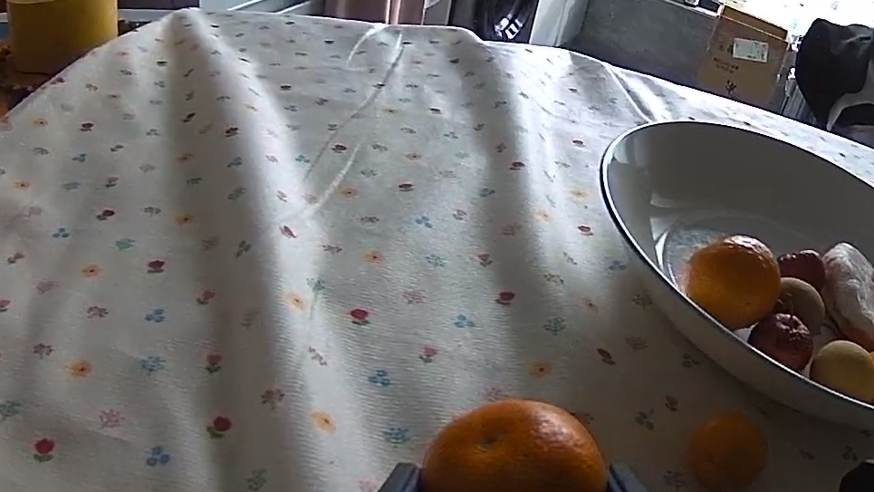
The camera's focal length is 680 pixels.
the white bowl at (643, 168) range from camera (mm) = 302
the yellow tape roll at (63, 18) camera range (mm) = 319
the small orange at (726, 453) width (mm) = 27
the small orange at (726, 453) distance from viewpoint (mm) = 198
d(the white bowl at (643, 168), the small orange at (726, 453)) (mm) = 153
